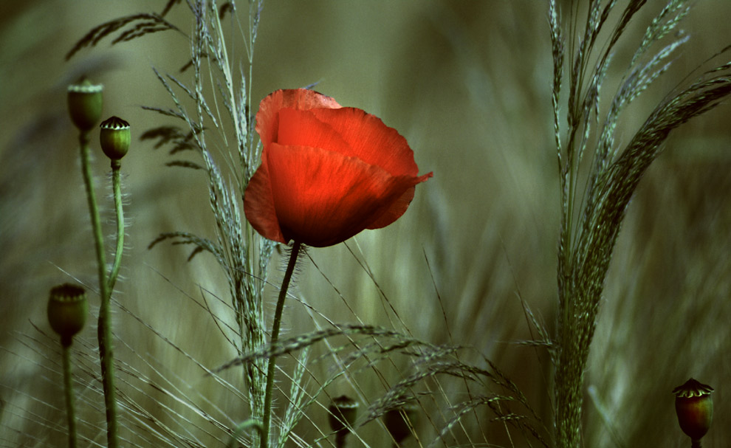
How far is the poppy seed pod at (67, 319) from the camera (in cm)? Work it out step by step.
Edges: (66, 283), (66, 347)
True size: about 2.1 cm
Apparent size = 347 - 283 = 64 px
Focal length: about 7340 px
Distance = focal length * true size / apparent size = 7340 * 2.1 / 64 = 240.8 cm
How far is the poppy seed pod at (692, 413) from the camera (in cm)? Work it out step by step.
Edges: (693, 378), (692, 447)
True size: about 2.4 cm
Apparent size = sqrt((693 - 692)^2 + (447 - 378)^2) = 69 px
Distance = focal length * true size / apparent size = 7340 * 2.4 / 69 = 255.3 cm
